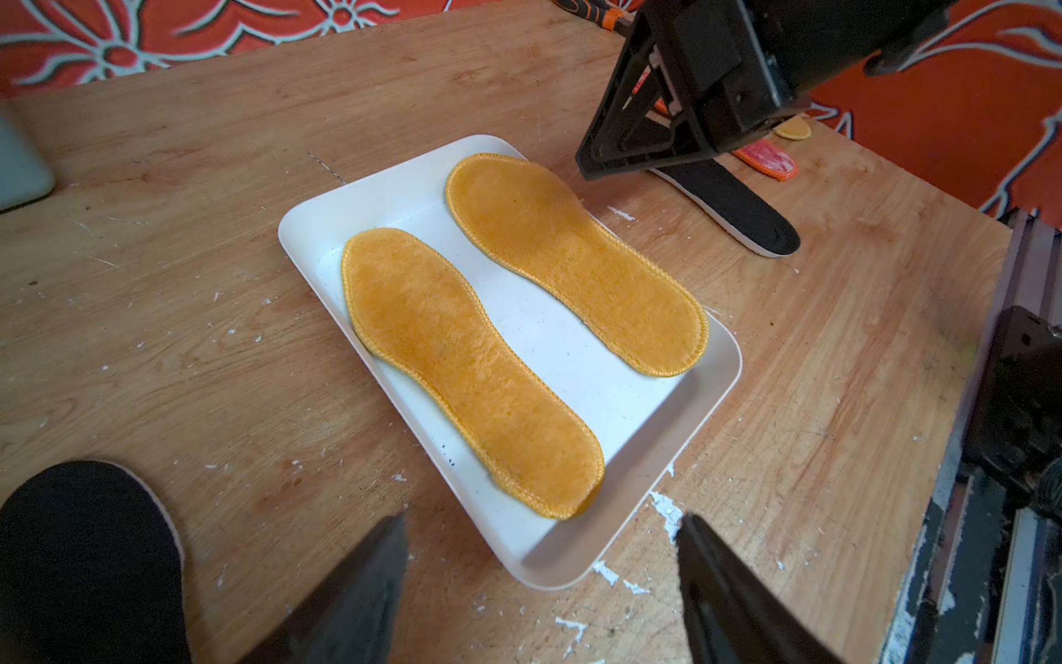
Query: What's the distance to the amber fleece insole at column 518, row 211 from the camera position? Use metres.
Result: 0.298 m.
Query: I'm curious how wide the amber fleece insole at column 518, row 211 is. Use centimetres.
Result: 6.4 cm.
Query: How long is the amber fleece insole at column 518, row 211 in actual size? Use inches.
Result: 9.1 in.
